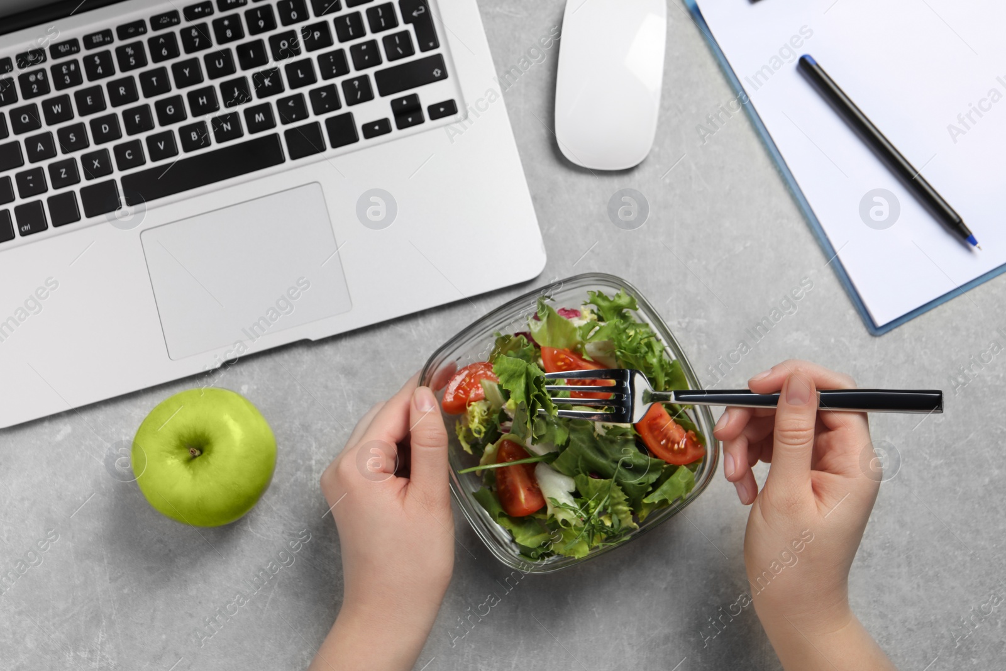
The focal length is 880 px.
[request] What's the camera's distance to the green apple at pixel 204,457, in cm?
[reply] 47.3 cm
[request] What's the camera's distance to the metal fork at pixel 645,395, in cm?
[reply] 43.2 cm
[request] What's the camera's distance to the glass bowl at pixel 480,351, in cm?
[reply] 48.5 cm
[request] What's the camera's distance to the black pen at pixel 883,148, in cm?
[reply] 50.1 cm
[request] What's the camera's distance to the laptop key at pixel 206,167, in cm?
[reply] 48.1 cm
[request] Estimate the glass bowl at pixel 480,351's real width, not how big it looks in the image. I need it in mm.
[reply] 156 mm
